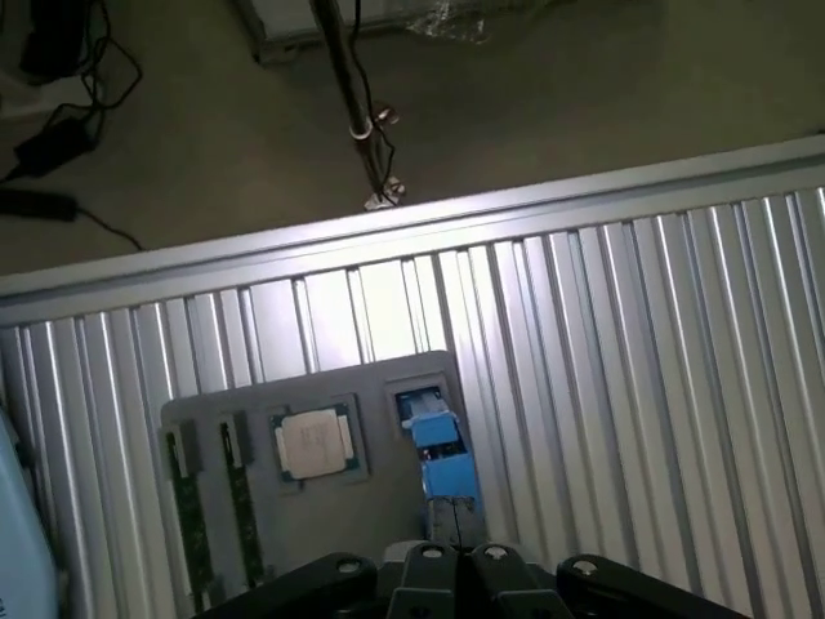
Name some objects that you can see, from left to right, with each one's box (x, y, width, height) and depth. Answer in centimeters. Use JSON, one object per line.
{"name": "black power adapter", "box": [5, 117, 90, 64], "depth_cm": 120.0}
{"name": "gray plastic tray", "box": [159, 352, 308, 258], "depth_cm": 34.3}
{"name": "green RAM module", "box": [166, 433, 48, 180], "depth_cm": 32.9}
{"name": "green RAM module", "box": [220, 423, 44, 166], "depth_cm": 32.8}
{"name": "metal pole", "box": [309, 0, 75, 196], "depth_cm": 35.6}
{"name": "light blue plastic object", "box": [403, 402, 79, 109], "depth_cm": 19.4}

